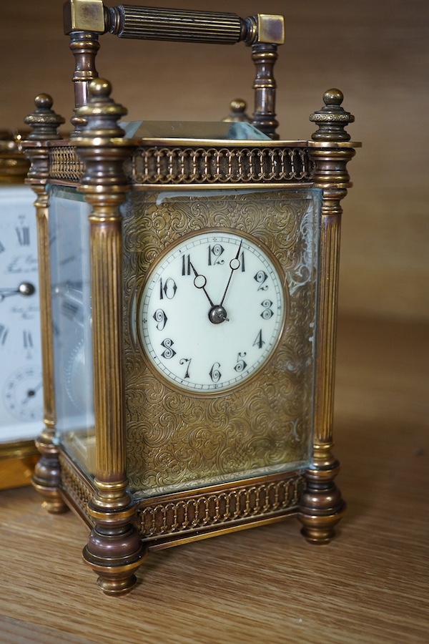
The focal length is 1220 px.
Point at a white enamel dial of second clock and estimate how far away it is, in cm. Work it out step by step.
Position in the image: (211, 310)
Edges: (180, 388), (243, 236)
Size in pixels = √((243 - 180)² + (388 - 236)²) = 165 px
Real size ≈ 4.9 cm
Distance = focal length × real size / size in pixels = 1220 × 4.9 / 165 = 36.2 cm
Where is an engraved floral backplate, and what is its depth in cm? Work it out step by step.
Position in the image: (251, 406)
Edges: (208, 484), (238, 189)
Size in pixels = √((238 - 208)² + (484 - 189)²) = 297 px
Real size ≈ 8.9 cm
Distance = focal length × real size / size in pixels = 1220 × 8.9 / 297 = 36.6 cm
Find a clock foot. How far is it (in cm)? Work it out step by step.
Position in the image: (321, 503)
Edges: (317, 543), (327, 459)
Size in pixels = √((327 - 317)² + (543 - 459)²) = 85 px
Real size ≈ 2.7 cm
Distance = focal length × real size / size in pixels = 1220 × 2.7 / 85 = 38.8 cm
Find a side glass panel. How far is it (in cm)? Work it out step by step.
Position in the image: (73, 323)
Edges: (66, 188), (86, 471)
Size in pixels = √((86 - 66)² + (471 - 188)²) = 284 px
Real size ≈ 8.8 cm
Distance = focal length × real size / size in pixels = 1220 × 8.8 / 284 = 37.8 cm
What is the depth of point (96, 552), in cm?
35.3
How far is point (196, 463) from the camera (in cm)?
36.8
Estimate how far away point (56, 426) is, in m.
0.403
